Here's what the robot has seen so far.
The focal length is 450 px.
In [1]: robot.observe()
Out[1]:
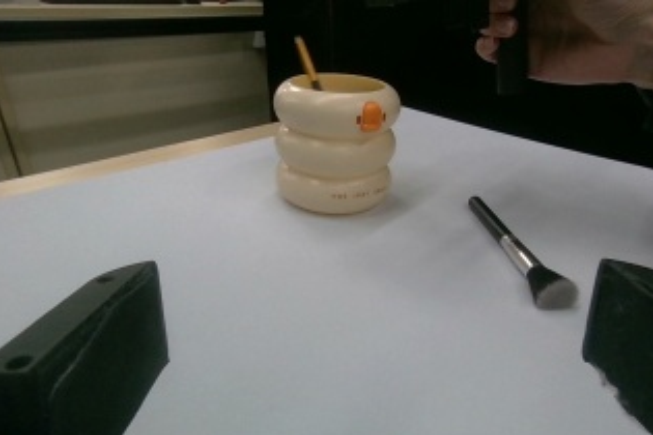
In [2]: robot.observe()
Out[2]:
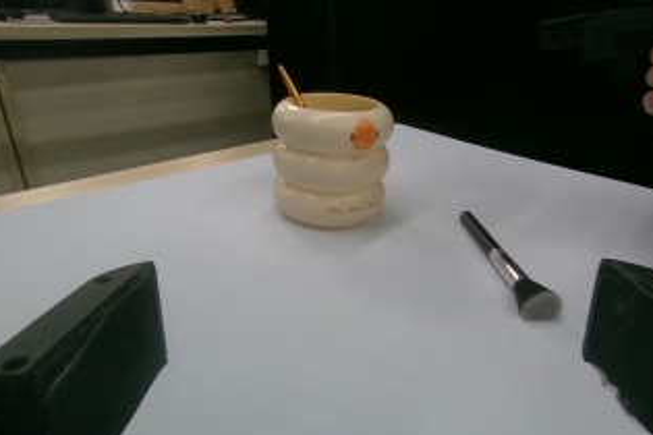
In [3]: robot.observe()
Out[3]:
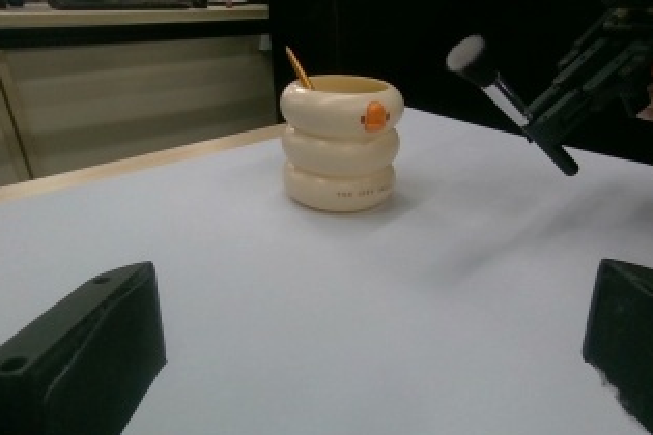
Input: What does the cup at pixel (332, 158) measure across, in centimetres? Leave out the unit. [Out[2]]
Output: 9.8
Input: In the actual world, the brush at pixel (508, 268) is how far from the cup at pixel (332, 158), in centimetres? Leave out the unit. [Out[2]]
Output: 15.7
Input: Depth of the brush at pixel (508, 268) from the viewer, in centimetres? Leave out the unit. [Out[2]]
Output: 32.5
